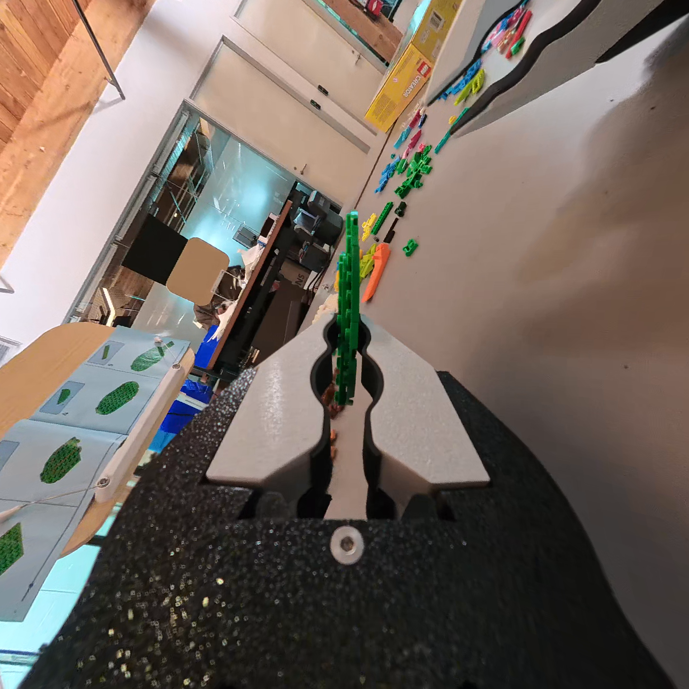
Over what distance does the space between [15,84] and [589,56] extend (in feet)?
15.241

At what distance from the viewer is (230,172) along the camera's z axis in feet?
12.287

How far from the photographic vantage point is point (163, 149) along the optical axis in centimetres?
342.8

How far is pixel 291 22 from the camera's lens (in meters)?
3.819

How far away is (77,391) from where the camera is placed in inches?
16.56

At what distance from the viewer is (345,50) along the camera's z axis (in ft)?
13.487

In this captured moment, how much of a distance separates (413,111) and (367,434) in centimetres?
63.3

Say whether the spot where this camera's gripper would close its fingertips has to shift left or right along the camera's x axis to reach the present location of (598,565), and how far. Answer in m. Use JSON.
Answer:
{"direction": "right", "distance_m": 0.044}

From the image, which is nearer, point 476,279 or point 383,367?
point 383,367

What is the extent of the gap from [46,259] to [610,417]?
14.807ft

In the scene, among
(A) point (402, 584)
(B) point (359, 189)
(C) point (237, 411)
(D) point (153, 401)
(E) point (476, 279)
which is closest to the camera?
(A) point (402, 584)

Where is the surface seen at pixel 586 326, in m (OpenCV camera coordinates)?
(0.093, -0.007, 0.111)

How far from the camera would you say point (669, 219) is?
0.102 metres

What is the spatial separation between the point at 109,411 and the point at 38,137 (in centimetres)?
433.1

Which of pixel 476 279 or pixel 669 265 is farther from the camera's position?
pixel 476 279

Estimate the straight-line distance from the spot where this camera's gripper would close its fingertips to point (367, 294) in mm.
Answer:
172

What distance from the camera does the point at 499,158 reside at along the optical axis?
21.5cm

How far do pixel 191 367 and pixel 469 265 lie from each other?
0.488 m

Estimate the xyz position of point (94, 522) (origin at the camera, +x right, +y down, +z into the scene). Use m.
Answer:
(-0.285, 0.203, 0.329)

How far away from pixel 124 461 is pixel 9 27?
4.332 m

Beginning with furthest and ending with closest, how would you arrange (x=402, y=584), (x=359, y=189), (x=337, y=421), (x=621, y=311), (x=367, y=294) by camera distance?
(x=359, y=189) → (x=367, y=294) → (x=337, y=421) → (x=621, y=311) → (x=402, y=584)

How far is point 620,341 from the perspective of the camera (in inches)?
3.91

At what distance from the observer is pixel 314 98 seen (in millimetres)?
3944

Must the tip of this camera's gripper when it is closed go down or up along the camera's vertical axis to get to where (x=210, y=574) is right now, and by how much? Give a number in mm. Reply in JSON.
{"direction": "down", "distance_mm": 52}

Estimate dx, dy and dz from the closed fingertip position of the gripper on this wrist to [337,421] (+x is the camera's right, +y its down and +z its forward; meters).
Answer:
(-0.007, 0.085, 0.108)

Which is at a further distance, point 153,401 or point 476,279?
point 153,401

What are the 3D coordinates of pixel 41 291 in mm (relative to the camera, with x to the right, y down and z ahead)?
(-3226, -560, 3077)
